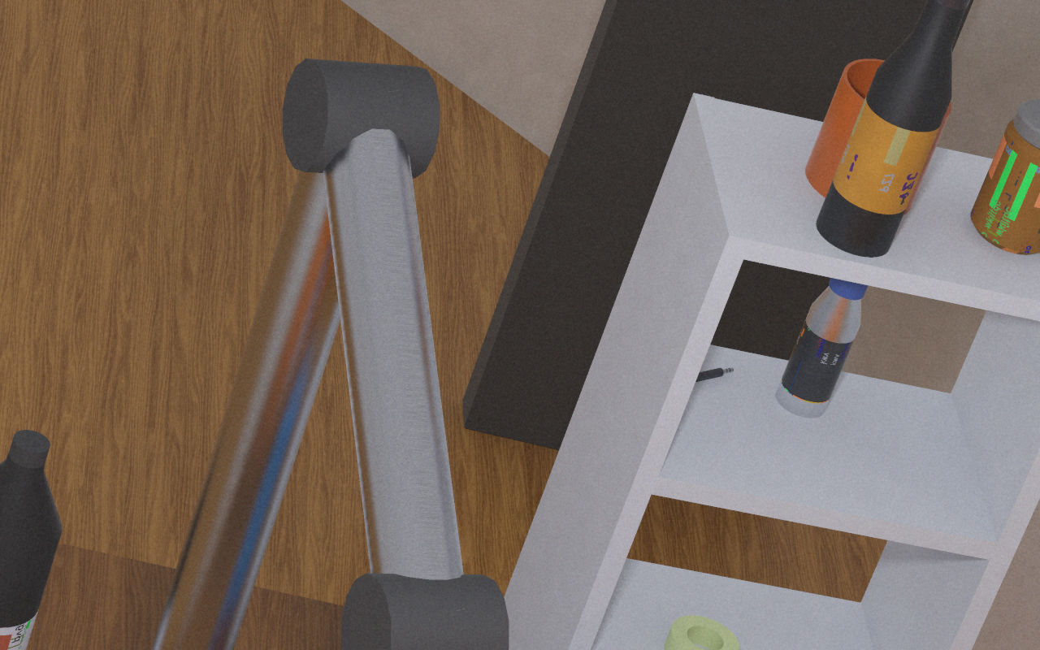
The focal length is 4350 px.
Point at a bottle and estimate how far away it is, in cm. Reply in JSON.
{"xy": [821, 349], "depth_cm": 349.6}
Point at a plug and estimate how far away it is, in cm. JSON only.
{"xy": [712, 374], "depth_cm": 353.2}
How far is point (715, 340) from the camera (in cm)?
582.3
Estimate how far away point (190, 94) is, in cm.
641.2
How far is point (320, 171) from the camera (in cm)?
319.6
